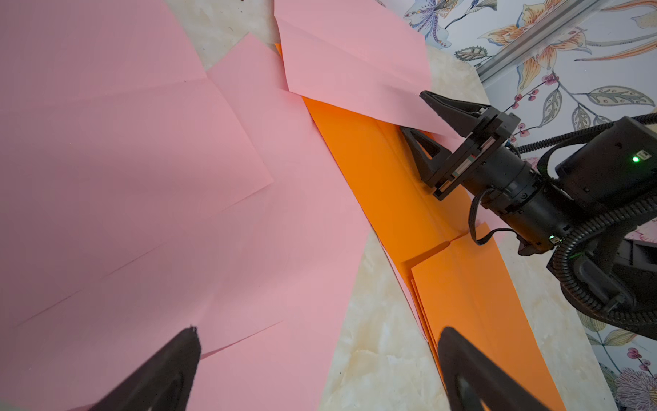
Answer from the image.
Operator: Estimate depth: the point at [218, 147].
1) 7.6 inches
2) 4.6 inches
Robot: 1) 7.6 inches
Operator: Camera distance of the point at [229, 305]?
1) 6.5 inches
2) 18.9 inches
3) 9.3 inches
4) 13.3 inches
Robot: 1) 6.5 inches
Operator: The point at [573, 112] is how far from the camera?
1) 9.7 inches
2) 21.3 inches
3) 4.4 inches
4) 2.0 inches
Robot: 2) 21.3 inches
Operator: distance camera the point at [400, 292]
1) 5.4 inches
2) 2.8 inches
3) 10.1 inches
4) 19.0 inches
Robot: 3) 10.1 inches
